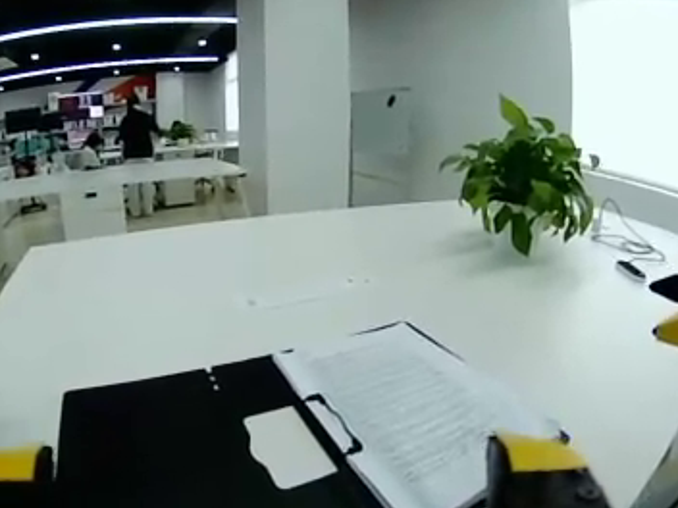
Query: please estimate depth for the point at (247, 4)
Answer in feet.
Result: 9.2
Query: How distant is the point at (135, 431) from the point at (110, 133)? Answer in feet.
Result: 17.2
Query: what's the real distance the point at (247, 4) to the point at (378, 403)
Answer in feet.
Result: 11.0
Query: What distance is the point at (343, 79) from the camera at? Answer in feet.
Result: 10.1
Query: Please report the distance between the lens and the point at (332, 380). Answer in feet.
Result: 1.5
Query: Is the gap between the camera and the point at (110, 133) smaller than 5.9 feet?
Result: No
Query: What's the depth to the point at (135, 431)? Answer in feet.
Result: 1.1
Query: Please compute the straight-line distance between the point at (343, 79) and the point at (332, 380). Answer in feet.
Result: 10.0
